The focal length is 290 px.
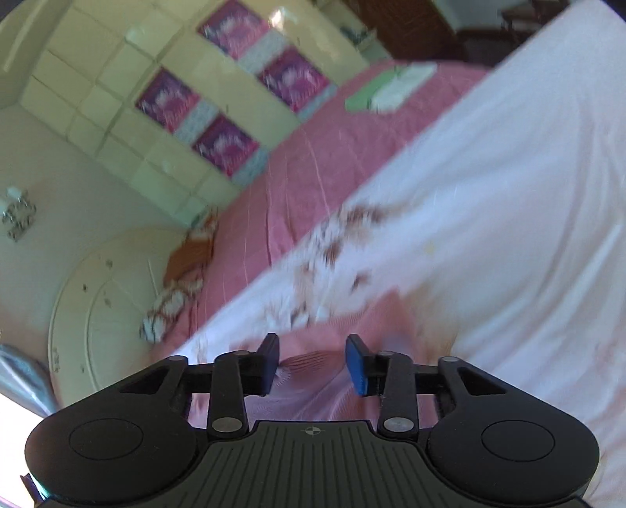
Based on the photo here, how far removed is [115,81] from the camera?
1.49m

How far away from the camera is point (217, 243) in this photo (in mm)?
1659

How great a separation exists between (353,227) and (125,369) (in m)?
1.44

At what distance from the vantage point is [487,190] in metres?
0.18

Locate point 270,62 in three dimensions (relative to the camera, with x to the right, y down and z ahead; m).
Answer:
(-0.310, -1.521, 1.719)

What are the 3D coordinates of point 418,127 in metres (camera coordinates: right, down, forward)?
(0.298, -0.411, 0.722)

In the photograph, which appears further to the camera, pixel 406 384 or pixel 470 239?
pixel 470 239

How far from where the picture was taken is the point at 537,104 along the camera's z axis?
16.3cm

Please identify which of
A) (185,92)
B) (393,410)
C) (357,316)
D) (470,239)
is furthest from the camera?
(185,92)

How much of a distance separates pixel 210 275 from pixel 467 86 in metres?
1.39

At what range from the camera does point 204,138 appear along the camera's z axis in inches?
78.57

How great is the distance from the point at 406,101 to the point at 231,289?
0.98m

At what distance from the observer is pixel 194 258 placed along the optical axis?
159.7cm

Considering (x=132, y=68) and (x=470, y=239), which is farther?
(x=132, y=68)

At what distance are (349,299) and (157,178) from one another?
2430mm

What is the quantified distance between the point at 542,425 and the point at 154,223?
2475 mm

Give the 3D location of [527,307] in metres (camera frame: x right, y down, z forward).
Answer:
(0.112, 0.019, 0.123)

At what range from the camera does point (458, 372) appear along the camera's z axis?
0.257 ft

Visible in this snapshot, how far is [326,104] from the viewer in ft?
4.86

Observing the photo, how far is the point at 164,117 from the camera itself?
5.921 ft

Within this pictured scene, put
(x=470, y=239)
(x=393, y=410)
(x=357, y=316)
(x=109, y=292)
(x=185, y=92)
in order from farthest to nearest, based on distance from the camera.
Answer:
(x=185, y=92), (x=109, y=292), (x=357, y=316), (x=470, y=239), (x=393, y=410)

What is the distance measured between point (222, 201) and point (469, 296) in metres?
2.43

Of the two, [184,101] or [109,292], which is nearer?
[109,292]
